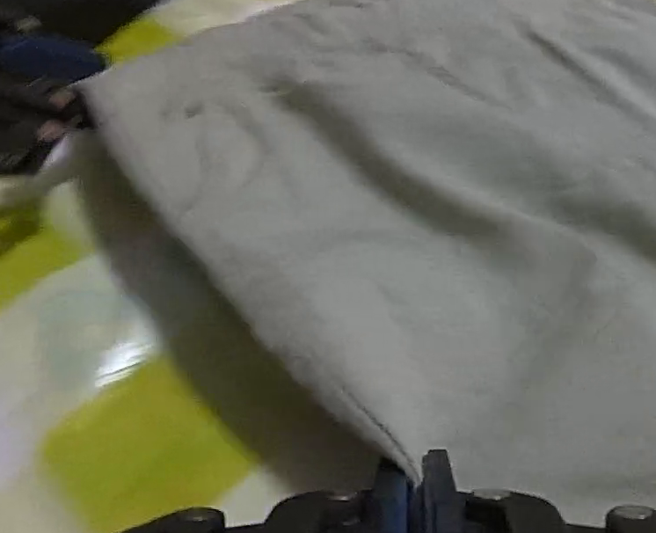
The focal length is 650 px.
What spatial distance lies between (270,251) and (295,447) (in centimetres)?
6.4

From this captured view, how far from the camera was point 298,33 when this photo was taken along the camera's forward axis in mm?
319

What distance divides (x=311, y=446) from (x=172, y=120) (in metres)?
0.142

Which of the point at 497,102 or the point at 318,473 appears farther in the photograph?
the point at 497,102

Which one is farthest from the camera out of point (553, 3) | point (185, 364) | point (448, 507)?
point (553, 3)

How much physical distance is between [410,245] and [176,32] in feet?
0.707

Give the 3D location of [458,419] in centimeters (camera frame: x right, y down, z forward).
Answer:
(3.5, 4.2, 17.2)

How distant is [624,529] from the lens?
7.5 cm

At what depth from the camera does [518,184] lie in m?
0.245

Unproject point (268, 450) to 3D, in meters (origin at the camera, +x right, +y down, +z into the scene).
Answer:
(-0.018, 0.055, 0.190)

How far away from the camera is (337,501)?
0.311ft

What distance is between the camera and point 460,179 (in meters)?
0.244

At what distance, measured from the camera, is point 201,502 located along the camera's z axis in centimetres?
18.1

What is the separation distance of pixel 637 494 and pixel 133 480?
0.147 m

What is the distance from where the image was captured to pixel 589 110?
0.909 feet

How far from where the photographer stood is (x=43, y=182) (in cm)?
27.2

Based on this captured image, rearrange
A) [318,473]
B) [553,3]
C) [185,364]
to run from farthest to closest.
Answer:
[553,3] > [185,364] > [318,473]

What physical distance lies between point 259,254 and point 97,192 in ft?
0.316

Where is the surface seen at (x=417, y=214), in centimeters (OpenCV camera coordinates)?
(3.2, -1.9, 23.4)

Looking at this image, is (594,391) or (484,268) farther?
(484,268)

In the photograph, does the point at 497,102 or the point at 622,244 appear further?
the point at 497,102

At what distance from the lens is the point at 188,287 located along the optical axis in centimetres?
22.6

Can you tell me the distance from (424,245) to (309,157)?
52mm
